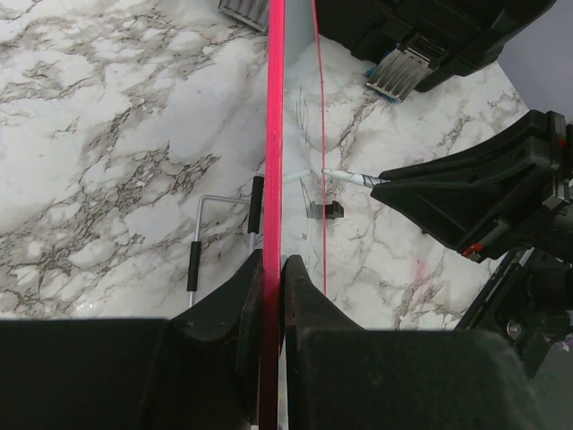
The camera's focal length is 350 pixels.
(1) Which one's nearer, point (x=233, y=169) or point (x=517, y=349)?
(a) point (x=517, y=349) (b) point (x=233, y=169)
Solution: b
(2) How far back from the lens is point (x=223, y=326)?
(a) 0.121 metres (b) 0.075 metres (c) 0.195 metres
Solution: b
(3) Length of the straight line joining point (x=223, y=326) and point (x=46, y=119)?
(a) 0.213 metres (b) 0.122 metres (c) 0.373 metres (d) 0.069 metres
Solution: c
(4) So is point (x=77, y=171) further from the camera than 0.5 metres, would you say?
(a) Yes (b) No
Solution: b
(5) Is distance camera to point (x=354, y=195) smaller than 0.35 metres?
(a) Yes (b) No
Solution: b
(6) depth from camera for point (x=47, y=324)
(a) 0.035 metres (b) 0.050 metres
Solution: a
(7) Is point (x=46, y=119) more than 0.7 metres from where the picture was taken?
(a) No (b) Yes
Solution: a
